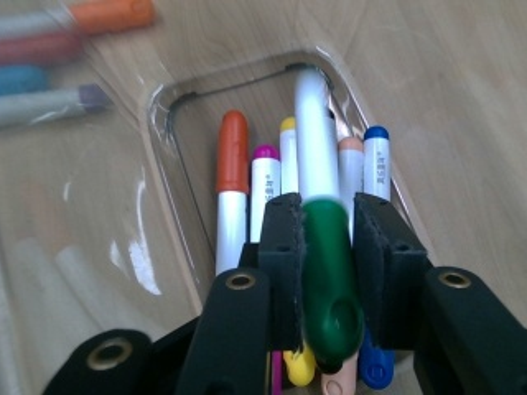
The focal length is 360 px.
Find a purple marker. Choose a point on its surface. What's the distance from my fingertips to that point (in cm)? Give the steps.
Where the fingertips would meet: at (324, 218), depth ≈ 11.2 cm
Purple marker: at (23, 109), depth ≈ 19.7 cm
Ahead = object depth − fingertip depth = 19.7 − 11.2 = 8.5 cm
Right of the fingertips ≈ -16.0 cm
Down from the fingertips ≈ -5.5 cm
Straight-line distance = √(ahead² + right² + down²) = √(8.5² + (-16.0)² + (-5.5)²) = 18.9 cm
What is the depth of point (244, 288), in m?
0.068
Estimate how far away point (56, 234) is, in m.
0.188
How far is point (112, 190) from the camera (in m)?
0.196
